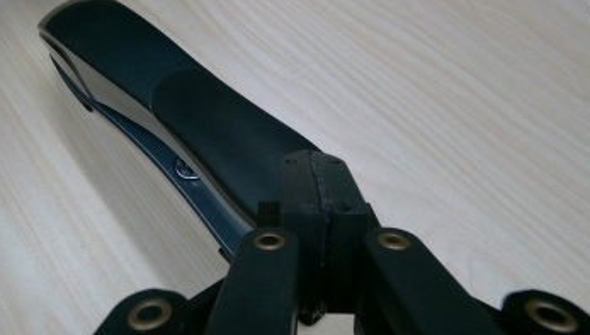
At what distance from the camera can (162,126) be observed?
0.548ft

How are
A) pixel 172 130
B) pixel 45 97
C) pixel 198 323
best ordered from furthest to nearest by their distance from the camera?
pixel 45 97 → pixel 172 130 → pixel 198 323

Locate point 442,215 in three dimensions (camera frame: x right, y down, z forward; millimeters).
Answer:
(88, 28, 225)

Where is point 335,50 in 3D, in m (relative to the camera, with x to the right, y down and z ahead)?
(0.030, -0.087, 0.272)

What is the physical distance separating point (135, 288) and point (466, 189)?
0.20 meters

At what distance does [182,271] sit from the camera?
0.20m

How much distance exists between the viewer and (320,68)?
10.41 inches

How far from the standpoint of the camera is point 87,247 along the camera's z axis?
20.3 cm

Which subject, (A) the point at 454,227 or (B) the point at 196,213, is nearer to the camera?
(B) the point at 196,213

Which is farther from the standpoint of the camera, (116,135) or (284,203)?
(116,135)

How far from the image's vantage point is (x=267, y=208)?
9.0cm

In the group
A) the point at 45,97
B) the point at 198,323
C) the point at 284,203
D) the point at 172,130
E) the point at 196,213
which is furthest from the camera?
the point at 45,97

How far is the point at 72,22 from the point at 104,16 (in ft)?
0.06

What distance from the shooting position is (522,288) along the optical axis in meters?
0.21

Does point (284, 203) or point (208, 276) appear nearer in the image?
point (284, 203)

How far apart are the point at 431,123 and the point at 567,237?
102mm

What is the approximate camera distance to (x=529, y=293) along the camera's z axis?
0.208 feet

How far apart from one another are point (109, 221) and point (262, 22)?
0.586 ft

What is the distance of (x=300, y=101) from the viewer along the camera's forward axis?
252 mm

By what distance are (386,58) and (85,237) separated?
0.23 metres

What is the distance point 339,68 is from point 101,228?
18.7cm

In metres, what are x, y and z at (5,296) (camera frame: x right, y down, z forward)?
(-0.154, 0.069, 0.189)

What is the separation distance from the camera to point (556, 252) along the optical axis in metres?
0.22
